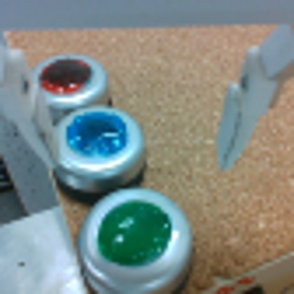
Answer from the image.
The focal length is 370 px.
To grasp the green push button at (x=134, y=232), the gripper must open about 4.0 cm.
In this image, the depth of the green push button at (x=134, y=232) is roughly 20.7 cm.
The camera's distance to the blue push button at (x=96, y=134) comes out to 25.4 cm.
